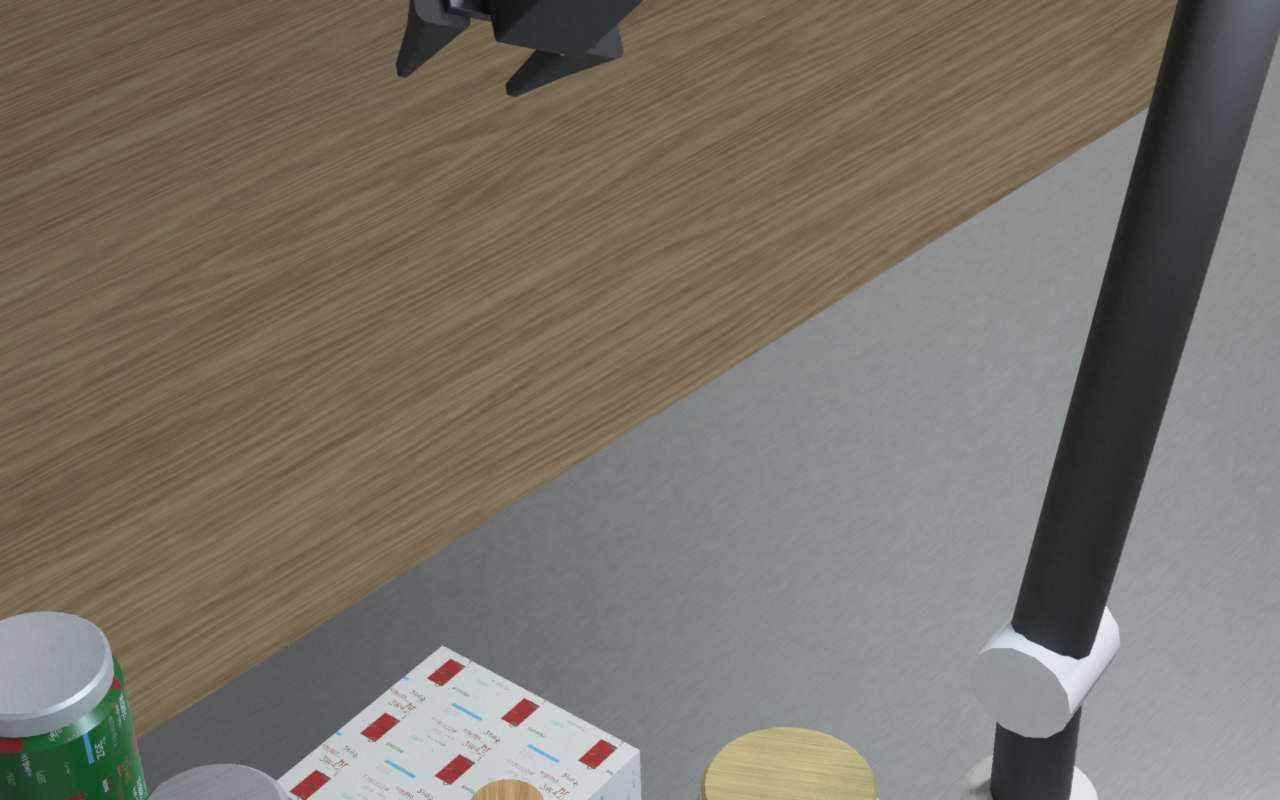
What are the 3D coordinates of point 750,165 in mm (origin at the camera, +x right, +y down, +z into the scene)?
(169, -359, 3452)

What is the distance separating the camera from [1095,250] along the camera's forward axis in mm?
1646

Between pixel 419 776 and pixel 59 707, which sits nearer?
pixel 59 707

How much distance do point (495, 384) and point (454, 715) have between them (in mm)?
1812

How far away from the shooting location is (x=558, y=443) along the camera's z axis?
288.6 cm

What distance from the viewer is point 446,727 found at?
3.895 ft

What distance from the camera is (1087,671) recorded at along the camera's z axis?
1.083 m

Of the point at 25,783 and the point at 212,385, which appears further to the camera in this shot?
the point at 212,385

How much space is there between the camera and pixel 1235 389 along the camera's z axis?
4.928ft

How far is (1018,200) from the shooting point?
170.5 centimetres

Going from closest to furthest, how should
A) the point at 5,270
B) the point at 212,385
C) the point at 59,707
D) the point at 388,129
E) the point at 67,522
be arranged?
the point at 59,707
the point at 67,522
the point at 212,385
the point at 5,270
the point at 388,129

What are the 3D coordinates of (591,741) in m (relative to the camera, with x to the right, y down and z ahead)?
(-0.025, 0.178, 1.177)

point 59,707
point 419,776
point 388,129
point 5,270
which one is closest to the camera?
point 59,707

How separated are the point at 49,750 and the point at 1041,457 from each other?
669mm

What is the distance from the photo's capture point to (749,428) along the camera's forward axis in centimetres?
147.7

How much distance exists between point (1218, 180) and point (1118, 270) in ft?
0.203

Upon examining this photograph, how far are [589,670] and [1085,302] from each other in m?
0.507

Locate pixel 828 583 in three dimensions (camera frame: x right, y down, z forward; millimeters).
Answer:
(113, 110, 1349)

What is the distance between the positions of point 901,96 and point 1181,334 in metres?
2.711

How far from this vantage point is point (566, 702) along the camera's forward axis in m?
1.271

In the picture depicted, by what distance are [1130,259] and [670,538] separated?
508 millimetres

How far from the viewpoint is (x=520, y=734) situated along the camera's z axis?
1.182 meters
